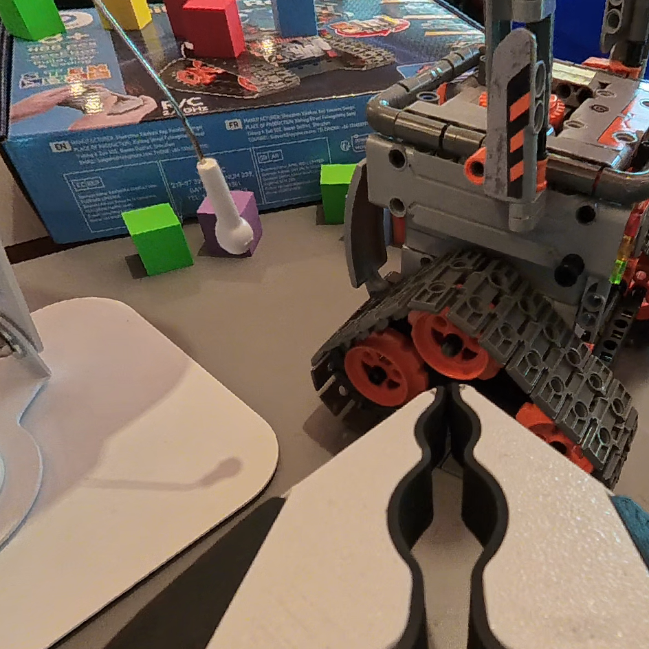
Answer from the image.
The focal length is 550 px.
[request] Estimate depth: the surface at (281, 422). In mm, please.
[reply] approximately 249mm
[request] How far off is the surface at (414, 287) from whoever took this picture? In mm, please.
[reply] approximately 191mm
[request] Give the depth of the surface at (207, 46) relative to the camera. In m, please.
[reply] approximately 0.419m
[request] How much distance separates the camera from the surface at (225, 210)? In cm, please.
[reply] approximately 17.4cm
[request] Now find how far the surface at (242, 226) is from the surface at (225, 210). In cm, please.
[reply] approximately 0.7cm
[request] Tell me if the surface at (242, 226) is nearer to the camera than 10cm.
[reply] no
